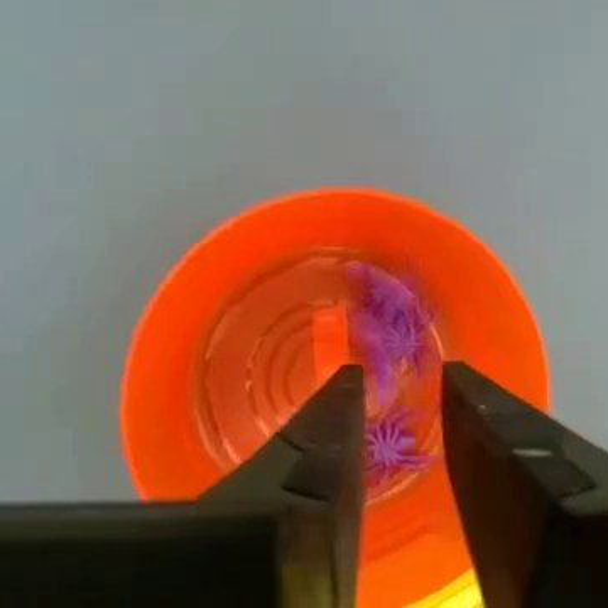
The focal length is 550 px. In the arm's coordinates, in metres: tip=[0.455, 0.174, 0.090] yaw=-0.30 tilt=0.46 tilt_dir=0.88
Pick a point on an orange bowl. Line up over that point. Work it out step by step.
Orange bowl: pixel (171, 345)
Going straight down, the gripper lands at: (329, 372)
Error right in the image ≈ -0.051 m
Error up in the image ≈ 0.010 m
Image right, in the arm's axes = (cos(yaw), sin(yaw)) = (cos(-0.30), sin(-0.30)) = (0.955, -0.296)
Image up, in the arm's axes = (-sin(yaw), cos(yaw)) = (0.296, 0.955)
Move = error right × image right + error up × image up = -0.051 × (0.955, -0.296) + 0.010 × (0.296, 0.955) = (-0.046, 0.025) m
Target = tip + move = (0.455, 0.174) + (-0.046, 0.025) = (0.409, 0.199) m
Distance to move = √((-0.046)² + 0.025²) = 0.052 m
Lined up before moving (within 0.02 m)? 0.052 ≥ 0.02, so no
